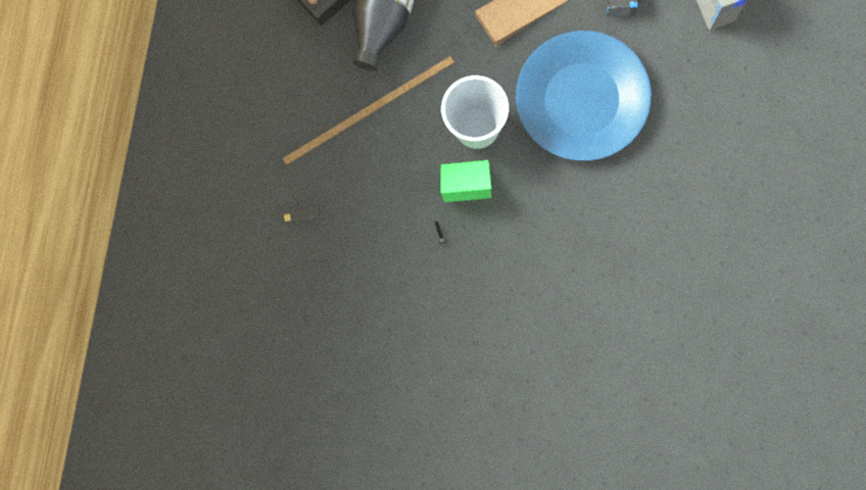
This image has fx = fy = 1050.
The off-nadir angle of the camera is 9°.
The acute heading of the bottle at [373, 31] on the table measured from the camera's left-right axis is 74°.
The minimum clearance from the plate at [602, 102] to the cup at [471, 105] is 0.020 m.
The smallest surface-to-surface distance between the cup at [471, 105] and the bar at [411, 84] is 0.054 m.
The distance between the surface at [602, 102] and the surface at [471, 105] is 0.148 m.
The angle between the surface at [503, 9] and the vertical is 82°.
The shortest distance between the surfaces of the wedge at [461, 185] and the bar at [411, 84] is 0.095 m.
